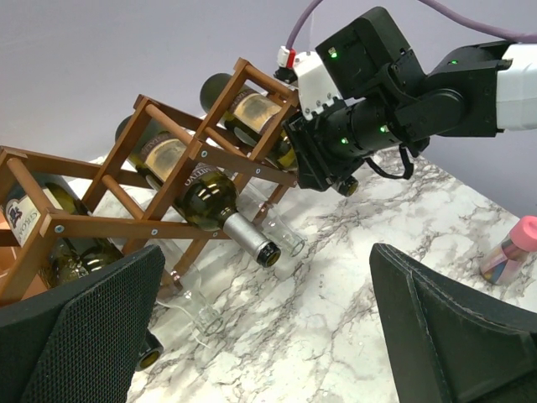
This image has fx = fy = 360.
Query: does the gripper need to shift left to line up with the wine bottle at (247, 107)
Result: yes
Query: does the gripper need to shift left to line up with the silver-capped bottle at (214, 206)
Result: yes
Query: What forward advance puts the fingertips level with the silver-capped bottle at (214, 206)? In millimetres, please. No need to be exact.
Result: approx. 191 millimeters
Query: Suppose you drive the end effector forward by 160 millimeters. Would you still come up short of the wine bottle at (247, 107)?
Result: yes
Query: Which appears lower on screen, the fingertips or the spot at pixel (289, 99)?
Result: the fingertips
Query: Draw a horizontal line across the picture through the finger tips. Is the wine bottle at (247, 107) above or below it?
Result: above
